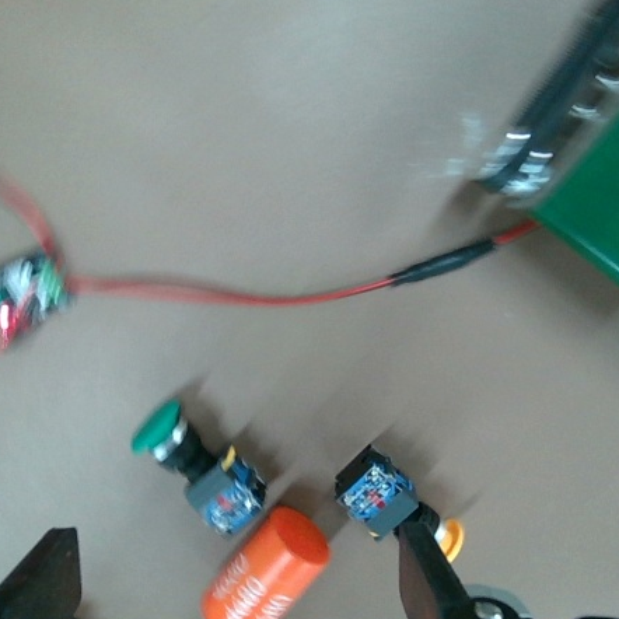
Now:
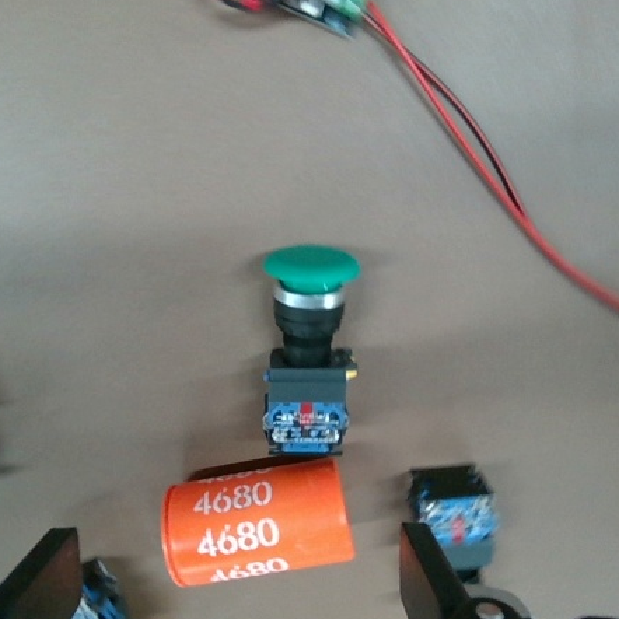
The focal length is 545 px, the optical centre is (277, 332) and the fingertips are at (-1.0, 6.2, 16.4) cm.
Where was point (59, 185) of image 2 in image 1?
[26, 489]
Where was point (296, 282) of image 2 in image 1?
[150, 445]
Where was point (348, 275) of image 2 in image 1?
[170, 420]
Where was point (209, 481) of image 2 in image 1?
[218, 574]
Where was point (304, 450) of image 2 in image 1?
[241, 523]
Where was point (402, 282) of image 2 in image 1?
[221, 384]
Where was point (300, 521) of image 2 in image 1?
[269, 567]
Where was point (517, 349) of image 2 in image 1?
[321, 362]
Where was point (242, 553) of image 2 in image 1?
[254, 607]
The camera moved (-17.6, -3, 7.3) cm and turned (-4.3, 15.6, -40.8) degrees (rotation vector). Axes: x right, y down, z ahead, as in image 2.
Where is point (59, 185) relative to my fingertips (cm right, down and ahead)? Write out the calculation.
Match in image 1: (26, 489)
Lens distortion: small
With the camera's turn undone = (26, 489) rotated by (4.3, -15.6, 40.8) degrees = (-211, 178)
Parallax in x = -211 - 59 = -270 px
Pixels from centre = -211 - 277 = -488 px
Depth = (focal length * move right - pixels from centre * move ahead) / parallax = (545 * (-17.6) - (-488) * 7.3) / (-270) = (-9592 - (-3562.4)) / (-270) = -6029.6 / (-270) = 22.3 cm
Right of the camera = (x - centre x) * depth / focal length = (59 - 277) * 22.3 / 545 = -8.9 cm
Down from the camera = (y - centre y) * depth / focal length = (185 - 332) * 22.3 / 545 = -6.0 cm
Offset = (right, down, depth) - fingertips = (-8.9, -6.0, 22.3) - (-1.0, 6.2, 16.4) = (-7.9, -12.2, 5.9) cm
If I closed now, would that point be between the fingertips? no
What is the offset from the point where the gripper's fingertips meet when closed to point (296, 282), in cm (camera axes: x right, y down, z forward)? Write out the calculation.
Match in image 1: (150, 445)
Lens distortion: small
With the camera's turn undone = (150, 445) rotated by (4.3, -15.6, 40.8) degrees = (-43, 240)
Parallax in x = -43 - 296 = -339 px
Pixels from centre = -43 - 277 = -320 px
Depth = (focal length * move right - pixels from centre * move ahead) / parallax = (545 * (-17.6) - (-320) * 7.3) / (-339) = (-9592 - (-2336)) / (-339) = -7256 / (-339) = 21.4 cm
Right of the camera = (x - centre x) * depth / focal length = (296 - 277) * 21.4 / 545 = 0.7 cm
Down from the camera = (y - centre y) * depth / focal length = (282 - 332) * 21.4 / 545 = -2.0 cm
Offset = (right, down, depth) - fingertips = (0.7, -2.0, 21.4) - (-1.0, 6.2, 16.4) = (1.7, -8.2, 5.0) cm
If I closed now, would that point be between the fingertips? no
